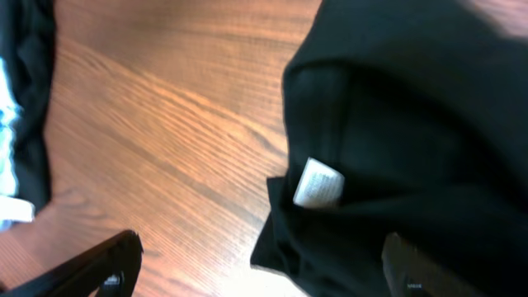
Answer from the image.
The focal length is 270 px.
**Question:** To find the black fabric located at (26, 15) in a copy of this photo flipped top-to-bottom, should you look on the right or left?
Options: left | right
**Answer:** left

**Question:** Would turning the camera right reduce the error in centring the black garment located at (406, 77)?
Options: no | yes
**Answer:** yes

